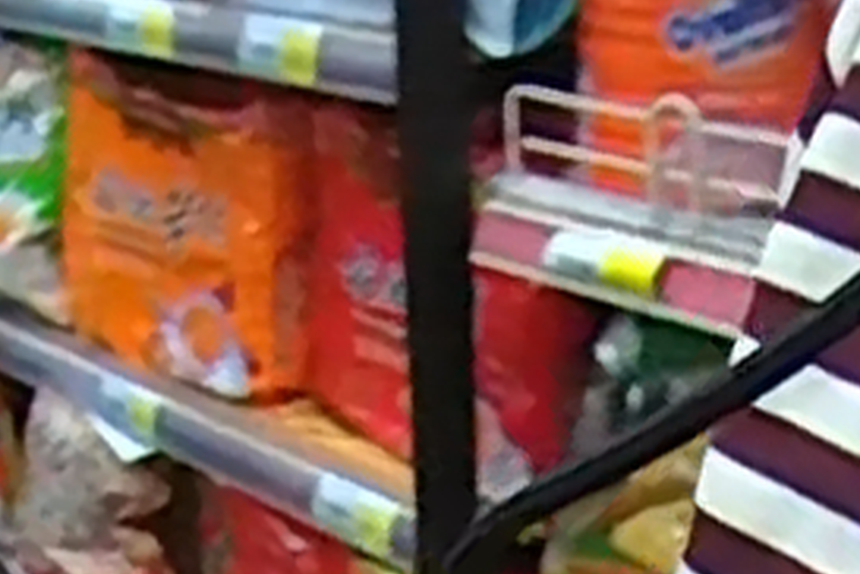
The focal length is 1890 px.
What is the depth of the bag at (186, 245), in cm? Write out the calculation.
Edges: (189, 70), (189, 384)
Real size: about 24.5 cm
Apparent size = 384 - 70 = 314 px
Depth = focal length * real size / apparent size = 1890 * 24.5 / 314 = 147.5 cm
